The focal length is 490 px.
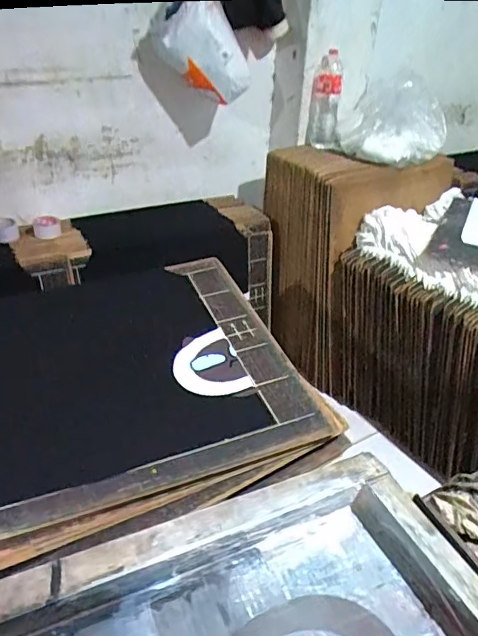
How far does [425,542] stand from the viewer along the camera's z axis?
51.5 cm

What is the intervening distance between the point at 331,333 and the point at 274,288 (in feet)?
0.95

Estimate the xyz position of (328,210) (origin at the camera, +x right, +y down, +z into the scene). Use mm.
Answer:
(296, -357, 1635)

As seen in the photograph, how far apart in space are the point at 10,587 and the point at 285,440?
0.50 metres

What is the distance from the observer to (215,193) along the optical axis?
2.04 meters

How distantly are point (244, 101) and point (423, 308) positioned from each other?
91.7 centimetres

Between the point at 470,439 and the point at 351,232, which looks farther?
the point at 351,232

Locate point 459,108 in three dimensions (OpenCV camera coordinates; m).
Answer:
(1.125, -1.070, 2.510)

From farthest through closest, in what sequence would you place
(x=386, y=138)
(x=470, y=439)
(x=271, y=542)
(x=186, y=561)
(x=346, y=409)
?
1. (x=346, y=409)
2. (x=386, y=138)
3. (x=470, y=439)
4. (x=271, y=542)
5. (x=186, y=561)

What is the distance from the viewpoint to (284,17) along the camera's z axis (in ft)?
5.36

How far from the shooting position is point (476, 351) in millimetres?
1350

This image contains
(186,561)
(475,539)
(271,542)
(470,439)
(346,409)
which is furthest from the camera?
(346,409)

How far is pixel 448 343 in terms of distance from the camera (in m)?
1.42

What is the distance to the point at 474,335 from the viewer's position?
1.34 meters

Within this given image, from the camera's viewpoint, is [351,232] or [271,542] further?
[351,232]

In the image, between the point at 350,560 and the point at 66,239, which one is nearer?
the point at 350,560

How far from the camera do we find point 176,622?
0.46 metres

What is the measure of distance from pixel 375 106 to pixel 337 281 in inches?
23.30

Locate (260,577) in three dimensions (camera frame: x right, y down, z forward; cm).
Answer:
(2.2, 26.5, 50.2)

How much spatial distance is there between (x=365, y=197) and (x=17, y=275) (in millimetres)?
1119

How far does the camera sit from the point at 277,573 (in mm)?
507

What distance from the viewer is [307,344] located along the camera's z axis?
195.4 centimetres

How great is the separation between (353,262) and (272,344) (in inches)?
29.30
